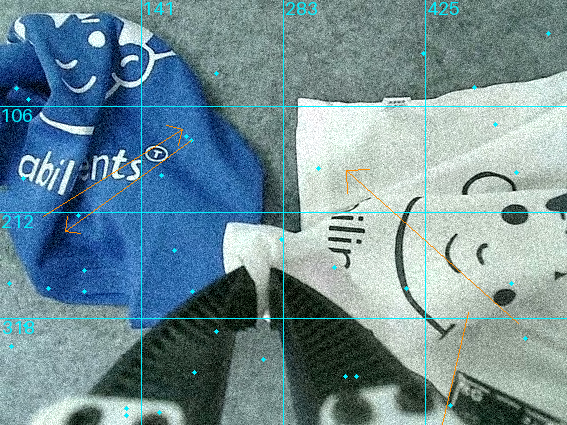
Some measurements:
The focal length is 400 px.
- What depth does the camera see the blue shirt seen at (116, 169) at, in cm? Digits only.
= 21.1
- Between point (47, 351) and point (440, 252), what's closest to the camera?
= point (440, 252)
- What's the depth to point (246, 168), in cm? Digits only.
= 22.0
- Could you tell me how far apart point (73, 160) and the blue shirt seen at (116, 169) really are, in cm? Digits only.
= 2.2
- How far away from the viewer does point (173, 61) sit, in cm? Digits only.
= 23.0
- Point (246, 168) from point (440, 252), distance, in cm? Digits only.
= 10.8
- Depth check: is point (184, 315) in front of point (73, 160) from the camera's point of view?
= yep
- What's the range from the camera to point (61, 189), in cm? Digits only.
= 20.8
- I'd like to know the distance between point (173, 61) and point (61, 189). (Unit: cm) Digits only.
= 9.3
